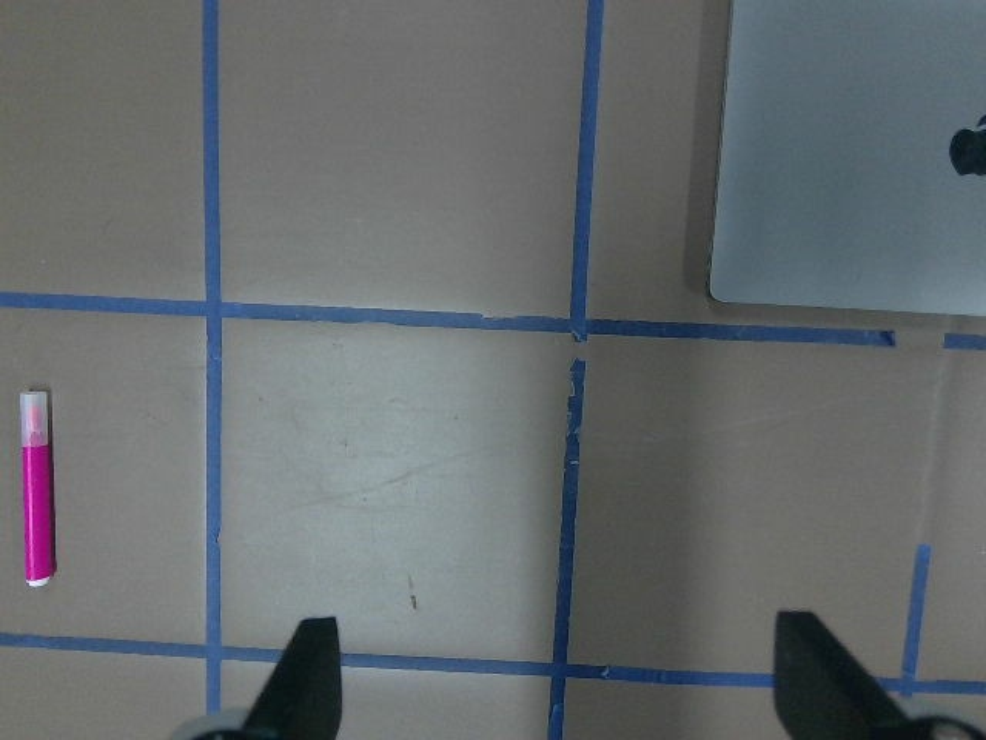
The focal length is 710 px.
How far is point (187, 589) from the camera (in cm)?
49.6
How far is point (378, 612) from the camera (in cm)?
49.5
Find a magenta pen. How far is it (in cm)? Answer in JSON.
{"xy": [36, 446], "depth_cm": 47.6}
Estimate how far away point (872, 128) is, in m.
0.440
